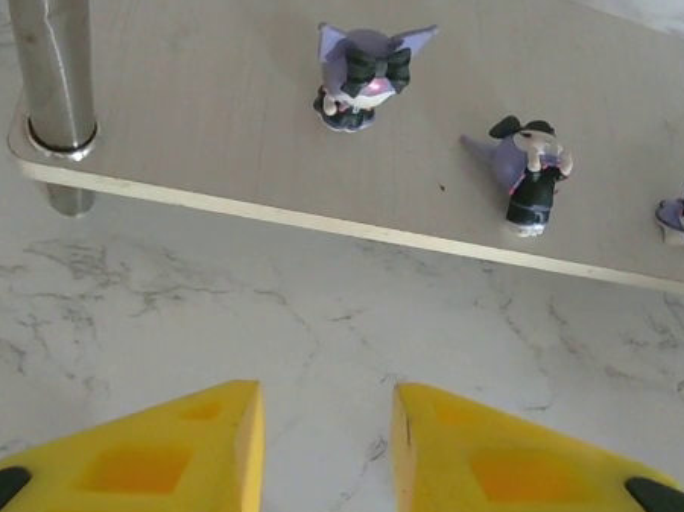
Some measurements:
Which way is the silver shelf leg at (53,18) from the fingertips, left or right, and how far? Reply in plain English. The side-to-side move that centers the gripper on the silver shelf leg at (53,18) is 8.7 centimeters to the left.
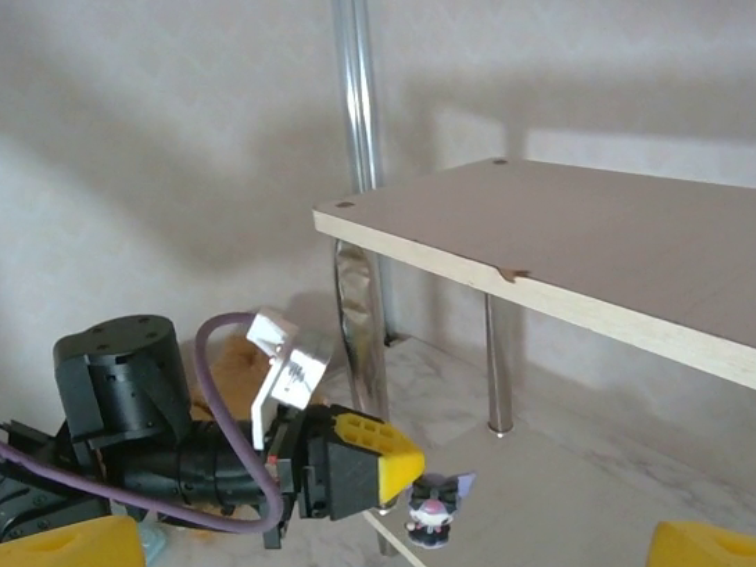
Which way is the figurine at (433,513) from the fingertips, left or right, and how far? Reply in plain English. The side-to-side move that centers the gripper on the figurine at (433,513) is 2.5 centimeters to the right.
